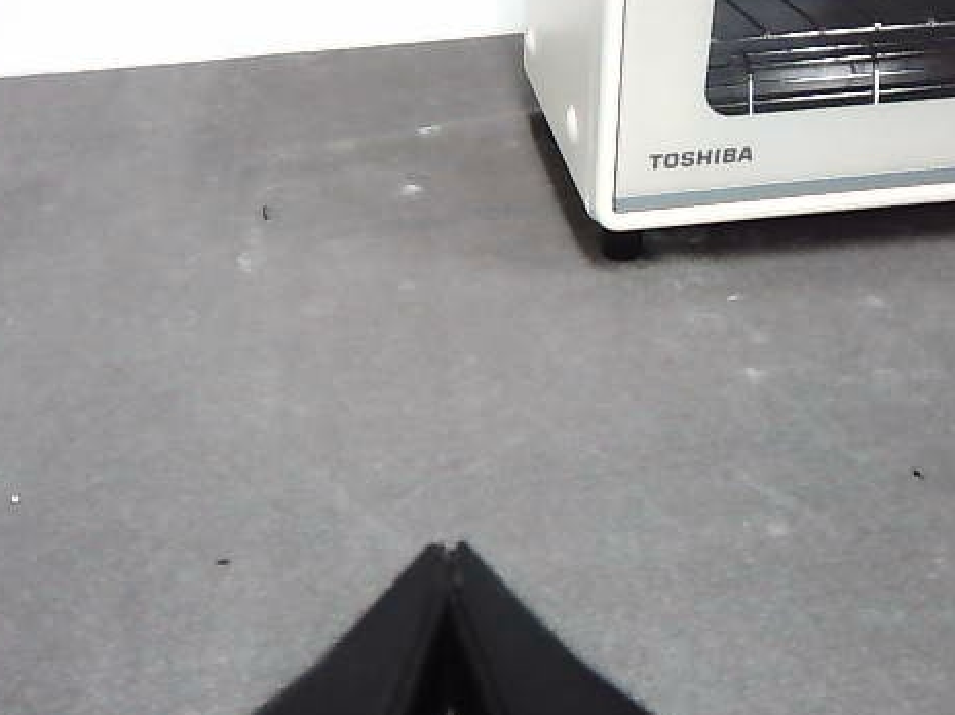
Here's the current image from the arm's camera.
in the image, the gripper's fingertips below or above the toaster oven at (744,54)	below
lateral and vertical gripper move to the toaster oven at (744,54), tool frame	11.2 cm right; 6.5 cm up
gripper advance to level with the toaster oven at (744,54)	26.0 cm
